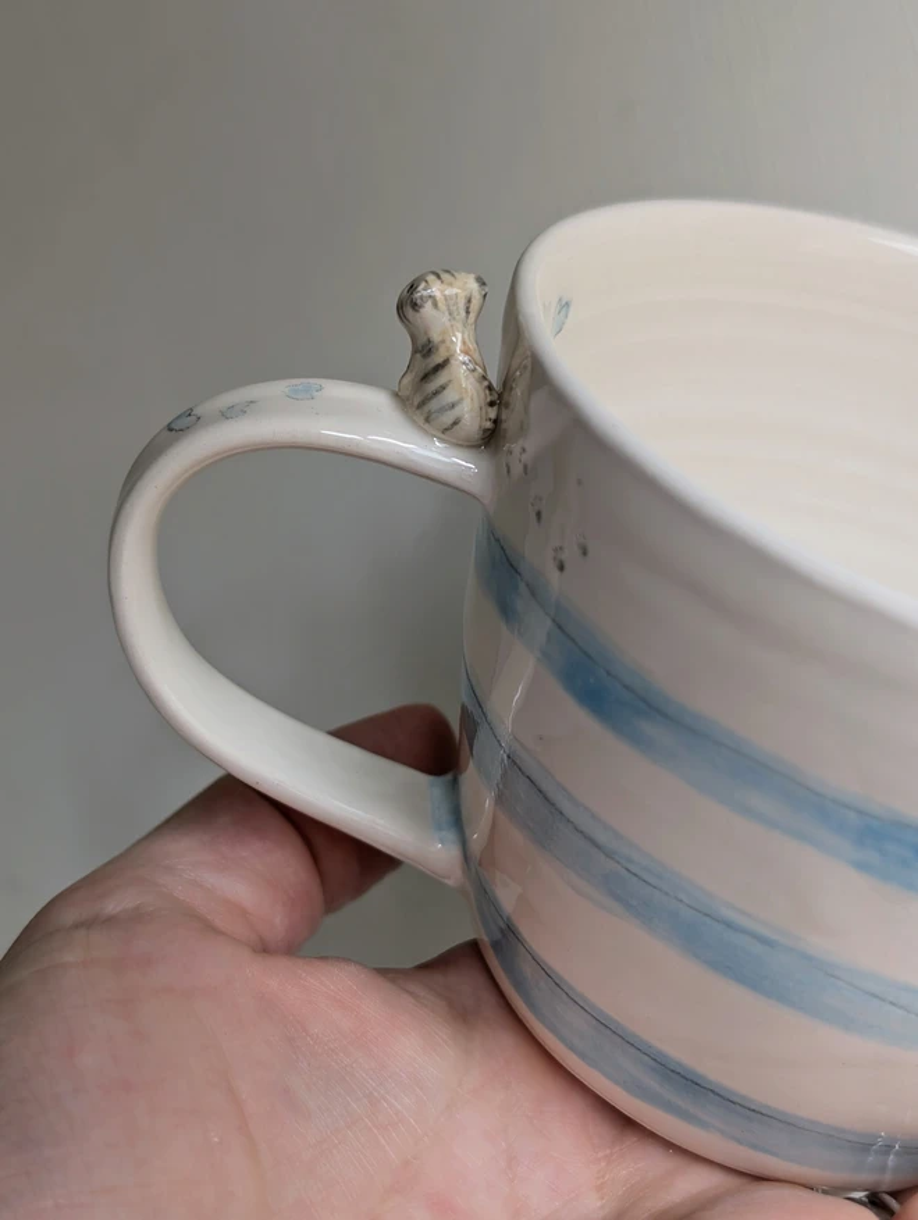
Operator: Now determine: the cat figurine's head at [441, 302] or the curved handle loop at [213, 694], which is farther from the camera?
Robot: The curved handle loop is further.
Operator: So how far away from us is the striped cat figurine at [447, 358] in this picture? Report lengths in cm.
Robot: 21.8 cm or so.
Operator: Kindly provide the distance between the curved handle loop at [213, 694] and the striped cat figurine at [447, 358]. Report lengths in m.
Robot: Around 0.067 m, point to point.
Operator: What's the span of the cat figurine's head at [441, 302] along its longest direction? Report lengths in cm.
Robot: I'd guess 1.2 cm.
